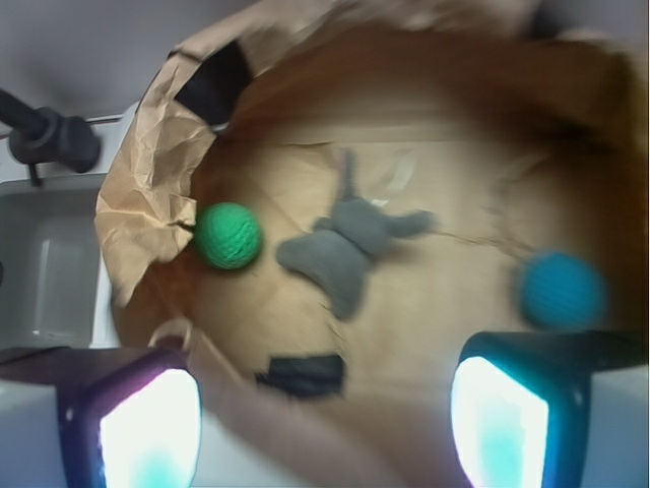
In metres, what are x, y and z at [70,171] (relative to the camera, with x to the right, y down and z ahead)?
(-0.220, -0.072, 0.296)

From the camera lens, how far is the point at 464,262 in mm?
203

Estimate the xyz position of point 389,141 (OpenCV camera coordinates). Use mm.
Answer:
(53, -70, 218)

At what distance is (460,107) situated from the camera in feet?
0.680

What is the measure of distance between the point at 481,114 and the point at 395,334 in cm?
14.8

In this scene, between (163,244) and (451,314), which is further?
(451,314)

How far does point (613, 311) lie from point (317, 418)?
178mm

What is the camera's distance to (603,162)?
0.568 feet

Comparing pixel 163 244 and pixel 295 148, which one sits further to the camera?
pixel 295 148

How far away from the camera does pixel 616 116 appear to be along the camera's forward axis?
0.142m

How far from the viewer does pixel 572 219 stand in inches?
7.58

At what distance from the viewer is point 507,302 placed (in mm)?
195

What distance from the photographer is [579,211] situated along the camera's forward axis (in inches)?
7.51

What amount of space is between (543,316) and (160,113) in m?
0.215

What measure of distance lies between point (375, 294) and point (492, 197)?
9.5cm

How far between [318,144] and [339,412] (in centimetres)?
16.8

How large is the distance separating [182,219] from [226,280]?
75 millimetres

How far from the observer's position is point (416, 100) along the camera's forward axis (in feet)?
0.692

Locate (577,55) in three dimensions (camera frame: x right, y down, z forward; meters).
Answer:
(0.116, -0.083, 0.130)

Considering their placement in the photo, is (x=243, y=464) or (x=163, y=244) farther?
(x=243, y=464)

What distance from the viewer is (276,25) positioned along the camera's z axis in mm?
147
